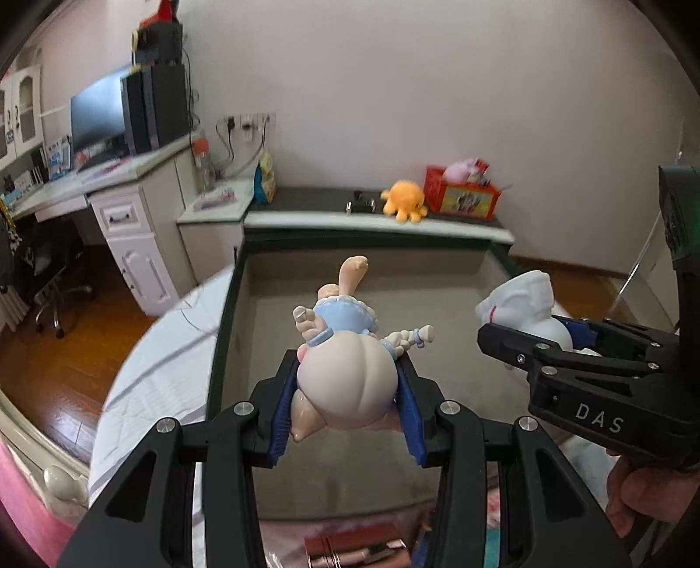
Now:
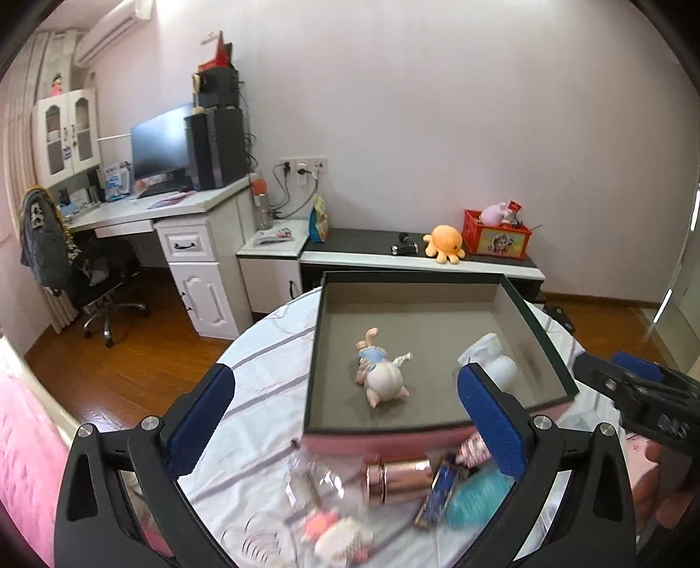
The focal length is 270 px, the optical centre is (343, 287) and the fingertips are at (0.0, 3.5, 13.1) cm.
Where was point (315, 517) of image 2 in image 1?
out of view
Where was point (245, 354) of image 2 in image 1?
[145, 365]
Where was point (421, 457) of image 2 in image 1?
[390, 540]
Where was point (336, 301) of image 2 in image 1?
[266, 278]
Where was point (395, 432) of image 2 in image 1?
[348, 517]
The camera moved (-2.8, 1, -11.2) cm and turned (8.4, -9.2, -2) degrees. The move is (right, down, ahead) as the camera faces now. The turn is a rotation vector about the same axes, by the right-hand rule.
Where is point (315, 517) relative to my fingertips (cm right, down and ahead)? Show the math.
Match in image 1: out of view, so can't triangulate
Depth ≈ 15.4 cm
Right of the camera ≈ -2.2 cm
Down from the camera ≈ 18.1 cm
Offset = (right, down, depth) − fingertips = (-2.2, 18.1, 15.4) − (0.0, 3.5, 13.1) = (-2.2, 14.6, 2.3) cm
Would the fingertips close on that exact spot? no
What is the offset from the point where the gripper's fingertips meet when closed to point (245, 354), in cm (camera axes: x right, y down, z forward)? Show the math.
Match in image 1: (145, 365)
Lens distortion: too large to triangulate
Depth ≈ 31.8 cm
Right of the camera ≈ -12.4 cm
Down from the camera ≈ 8.4 cm
Offset = (right, down, depth) − fingertips = (-12.4, 8.4, 31.8) − (0.0, 3.5, 13.1) = (-12.4, 4.9, 18.7) cm
Would the fingertips close on that exact spot? no
